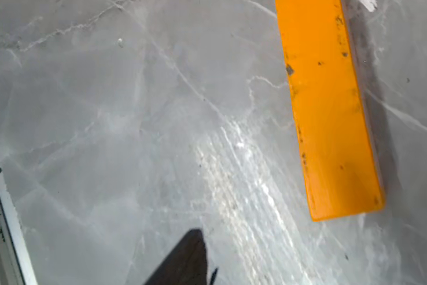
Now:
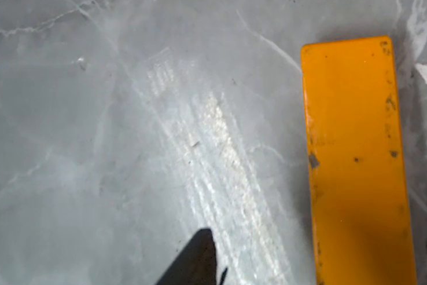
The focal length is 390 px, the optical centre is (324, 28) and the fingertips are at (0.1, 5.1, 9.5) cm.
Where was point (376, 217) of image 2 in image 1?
[336, 99]
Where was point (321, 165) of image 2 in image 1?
[296, 72]
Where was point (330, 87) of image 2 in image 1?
[296, 18]
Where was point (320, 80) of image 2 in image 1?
[288, 14]
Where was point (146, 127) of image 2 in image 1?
[171, 80]
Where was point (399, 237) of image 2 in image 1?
[354, 110]
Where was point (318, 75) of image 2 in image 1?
[287, 11]
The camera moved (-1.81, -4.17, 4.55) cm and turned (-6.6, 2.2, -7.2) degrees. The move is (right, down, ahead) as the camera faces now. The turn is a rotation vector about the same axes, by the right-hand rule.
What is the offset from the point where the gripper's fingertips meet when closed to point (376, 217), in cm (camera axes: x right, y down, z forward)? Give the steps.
Same point in image 1: (336, 99)
Lens distortion: small
With the camera's turn undone = (336, 99) rotated by (6.6, -2.2, 7.2) degrees = (315, 53)
Parallax in y = 53 - 217 = -164 px
Pixels from centre = 53 - 28 = 25 px
Depth = (focal length × move down - pixels from centre × move ahead) / parallax = (390 × (-4.17) - 25 × 4.55) / (-164) = (-1626.3 - 113.75) / (-164) = -1740.05 / (-164) = 10.6 cm
Right of the camera ≈ 1.4 cm
Down from the camera ≈ 4.8 cm
Offset = (right, down, depth) - fingertips = (1.4, 4.8, 10.6) - (0.1, 5.1, 9.5) = (1.3, -0.3, 1.1) cm
If I closed now, would that point be between the fingertips? maybe
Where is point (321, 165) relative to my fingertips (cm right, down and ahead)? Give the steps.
Same point in image 1: (296, 72)
Lens distortion: small
With the camera's turn undone = (296, 72) rotated by (6.6, -2.2, 7.2) degrees = (279, 22)
Parallax in y = 22 - 165 = -143 px
Pixels from centre = 22 - 28 = -6 px
Depth = (focal length × move down - pixels from centre × move ahead) / parallax = (390 × (-4.17) - (-6) × 4.55) / (-143) = (-1626.3 - (-27.3)) / (-143) = -1599 / (-143) = 11.2 cm
Right of the camera ≈ -0.1 cm
Down from the camera ≈ 3.7 cm
Offset = (right, down, depth) - fingertips = (-0.1, 3.7, 11.2) - (0.1, 5.1, 9.5) = (-0.2, -1.4, 1.7) cm
If I closed now, would that point be between the fingertips? no
